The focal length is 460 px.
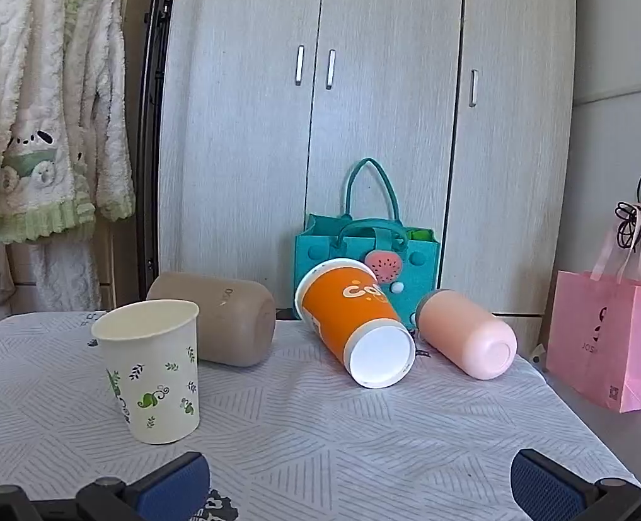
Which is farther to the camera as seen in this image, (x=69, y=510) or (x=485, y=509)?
(x=485, y=509)

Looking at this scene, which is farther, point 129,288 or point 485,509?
point 129,288

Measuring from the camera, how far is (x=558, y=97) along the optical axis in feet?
3.647

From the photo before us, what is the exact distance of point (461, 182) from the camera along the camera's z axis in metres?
1.130

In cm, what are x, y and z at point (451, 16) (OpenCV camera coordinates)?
(30.9, -63.5, 104.0)

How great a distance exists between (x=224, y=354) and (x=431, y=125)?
0.894 metres

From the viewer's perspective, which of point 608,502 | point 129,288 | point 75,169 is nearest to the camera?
point 608,502

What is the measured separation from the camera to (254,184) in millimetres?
1078

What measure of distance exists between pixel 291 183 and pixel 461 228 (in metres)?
0.438

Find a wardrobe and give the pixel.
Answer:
[372, 99]

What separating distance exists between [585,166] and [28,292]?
1.607 metres

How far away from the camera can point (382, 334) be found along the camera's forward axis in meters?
0.365

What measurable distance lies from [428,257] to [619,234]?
17.10 inches

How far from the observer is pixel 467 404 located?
0.357 metres

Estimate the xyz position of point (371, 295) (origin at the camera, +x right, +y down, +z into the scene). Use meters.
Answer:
(0.045, 0.031, 0.415)

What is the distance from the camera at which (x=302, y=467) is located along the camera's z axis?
10.31 inches

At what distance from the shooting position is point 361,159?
1.093 metres

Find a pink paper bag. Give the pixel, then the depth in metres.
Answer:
(602,339), 0.841 metres

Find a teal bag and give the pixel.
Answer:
(369,257)

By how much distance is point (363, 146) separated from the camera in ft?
3.573
